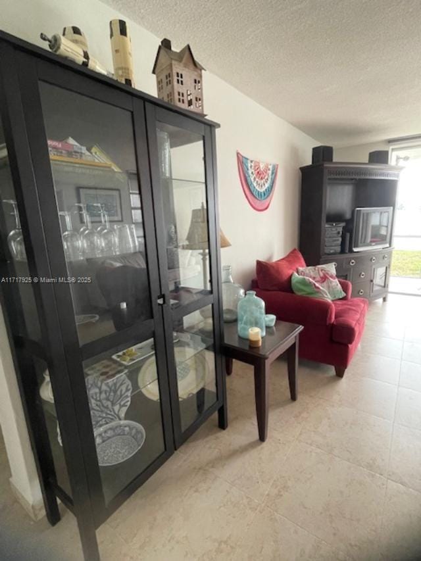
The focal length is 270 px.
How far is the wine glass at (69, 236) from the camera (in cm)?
99.6
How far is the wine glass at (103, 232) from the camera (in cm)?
113.8
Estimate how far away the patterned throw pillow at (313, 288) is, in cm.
240.6
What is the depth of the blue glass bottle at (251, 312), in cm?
172.7
